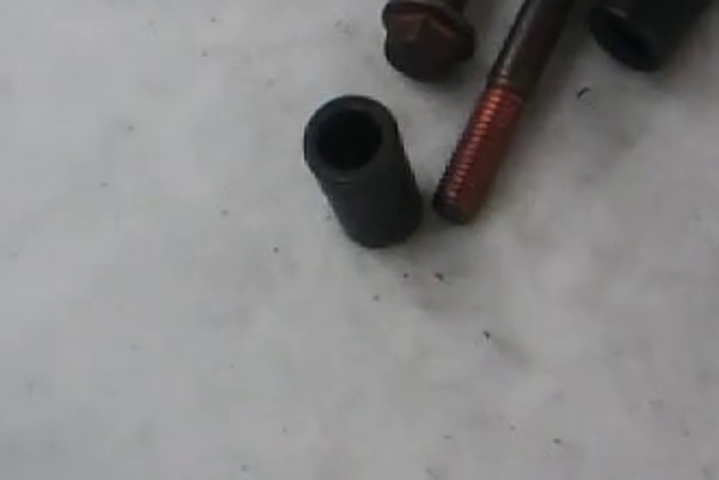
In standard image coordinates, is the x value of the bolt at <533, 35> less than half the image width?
no
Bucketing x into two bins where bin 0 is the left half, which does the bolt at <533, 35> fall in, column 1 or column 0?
column 1
